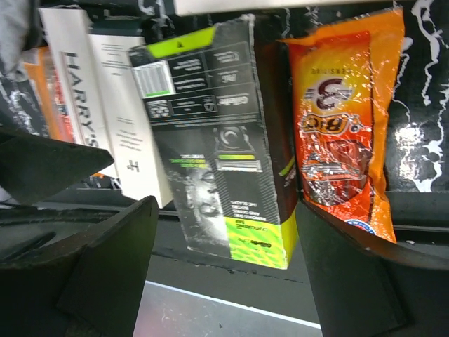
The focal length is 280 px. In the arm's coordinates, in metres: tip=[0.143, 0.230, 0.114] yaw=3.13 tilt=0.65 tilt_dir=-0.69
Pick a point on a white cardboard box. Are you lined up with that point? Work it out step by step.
White cardboard box: pixel (66, 24)
Spot straight below the gripper: (260, 171)
Gap right in the image ≈ -0.190 m
Gap up in the image ≈ 0.092 m
Image right, in the arm's axes = (cos(yaw), sin(yaw)) = (cos(3.13), sin(3.13)) = (-1.000, 0.012)
Image up, in the arm's axes = (-sin(yaw), cos(yaw)) = (-0.012, -1.000)
Move = gap right × image right + gap up × image up = -0.190 × (-1.000, 0.012) + 0.092 × (-0.012, -1.000) = (0.189, -0.094) m
Goal = tip + move = (0.143, 0.230) + (0.189, -0.094) = (0.332, 0.136) m
Length of the move = √(0.189² + (-0.094)²) = 0.211 m
Lined up (within 0.02 m)? 0.211 ≥ 0.02, so no
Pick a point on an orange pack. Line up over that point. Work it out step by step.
Orange pack: pixel (345, 64)
Spot straight below the gripper: (260, 171)
Gap right in the image ≈ 0.038 m
Gap up in the image ≈ 0.068 m
Image right, in the arm's axes = (cos(yaw), sin(yaw)) = (cos(3.13), sin(3.13)) = (-1.000, 0.012)
Image up, in the arm's axes = (-sin(yaw), cos(yaw)) = (-0.012, -1.000)
Move = gap right × image right + gap up × image up = 0.038 × (-1.000, 0.012) + 0.068 × (-0.012, -1.000) = (-0.039, -0.068) m
Goal = tip + move = (0.143, 0.230) + (-0.039, -0.068) = (0.104, 0.162) m
Length of the move = √((-0.039)² + (-0.068)²) = 0.078 m
Lined up before moving (within 0.02 m)? 0.078 ≥ 0.02, so no
